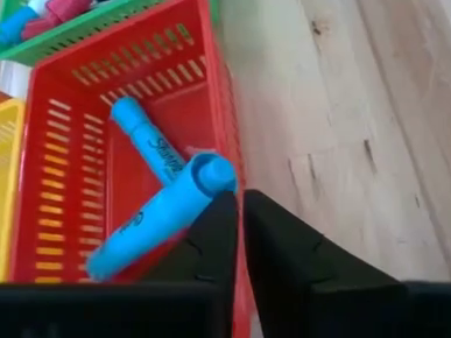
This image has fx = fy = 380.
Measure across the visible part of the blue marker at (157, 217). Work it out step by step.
Real size ≈ 1.6 cm
Endpoints: (147, 203), (172, 236)
Size in pixels = √((172 - 147)² + (236 - 203)²) = 41 px
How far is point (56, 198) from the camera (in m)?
0.20
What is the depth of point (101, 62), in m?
0.21
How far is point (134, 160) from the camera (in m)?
0.23
